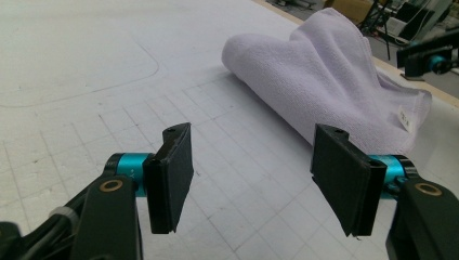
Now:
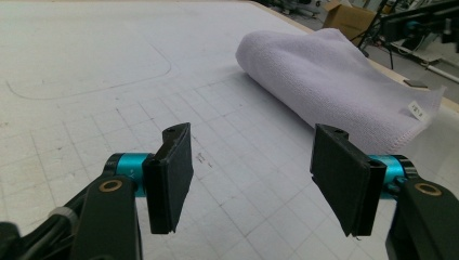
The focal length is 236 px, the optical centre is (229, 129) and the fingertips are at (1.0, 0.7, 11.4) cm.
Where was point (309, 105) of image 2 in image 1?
[299, 108]
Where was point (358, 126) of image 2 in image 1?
[353, 128]
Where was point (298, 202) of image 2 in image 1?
[291, 210]
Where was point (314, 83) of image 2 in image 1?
[304, 85]
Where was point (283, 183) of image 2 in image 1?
[275, 191]
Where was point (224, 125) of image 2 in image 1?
[214, 129]
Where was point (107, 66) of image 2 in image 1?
[90, 68]
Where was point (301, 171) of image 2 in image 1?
[294, 177]
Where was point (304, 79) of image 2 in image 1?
[294, 80]
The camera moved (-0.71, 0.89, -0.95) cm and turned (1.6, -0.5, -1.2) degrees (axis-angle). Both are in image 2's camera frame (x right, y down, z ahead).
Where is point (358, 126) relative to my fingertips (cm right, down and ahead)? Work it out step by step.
Same point in image 1: (353, 128)
Lens distortion: small
Without the rotation = (353, 128) rotated by (-1.6, 0.5, 1.2) degrees = (356, 137)
Disparity in y = 137 − 126 = 11 px
Pixels from centre = 137 − 129 = 8 px
Depth = (focal length × move down − pixels from centre × move ahead) / disparity = (236 × 0.89 − 8 × (-0.95)) / 11 = (210.04 − (-7.6)) / 11 = 217.64 / 11 = 19.8 cm
Right of the camera = (x − centre x) × depth / focal length = (358 − 229) × 19.8 / 236 = 10.8 cm
Down from the camera = (y − centre y) × depth / focal length = (126 − 129) × 19.8 / 236 = -0.3 cm
Offset = (right, down, depth) − fingertips = (10.8, -0.3, 19.8) − (1.0, 0.7, 11.4) = (9.8, -1.0, 8.4) cm
Would the fingertips close on that exact spot? no
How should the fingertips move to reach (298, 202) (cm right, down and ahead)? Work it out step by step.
Same point in image 1: (291, 210)
Lens distortion: small
Without the rotation = (291, 210) rotated by (-1.6, 0.5, 1.2) degrees = (292, 219)
Disparity in y = 219 − 202 = 17 px
Pixels from centre = 219 − 129 = 90 px
Depth = (focal length × move down − pixels from centre × move ahead) / disparity = (236 × 0.89 − 90 × (-0.95)) / 17 = (210.04 − (-85.5)) / 17 = 295.54 / 17 = 17.4 cm
Right of the camera = (x − centre x) × depth / focal length = (298 − 229) × 17.4 / 236 = 5.1 cm
Down from the camera = (y − centre y) × depth / focal length = (202 − 129) × 17.4 / 236 = 5.4 cm
Offset = (right, down, depth) − fingertips = (5.1, 5.4, 17.4) − (1.0, 0.7, 11.4) = (4.1, 4.7, 6.0) cm
Would the fingertips close on that exact spot? no
